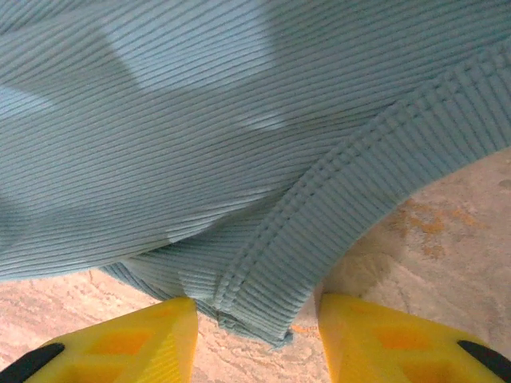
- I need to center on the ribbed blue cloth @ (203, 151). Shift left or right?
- Left, that's it.
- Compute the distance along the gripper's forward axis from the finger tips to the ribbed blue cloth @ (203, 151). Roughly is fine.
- Estimated 1 centimeter.
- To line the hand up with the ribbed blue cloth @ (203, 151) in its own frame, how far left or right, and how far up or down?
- Go 1.5 cm to the left and 4.7 cm up.
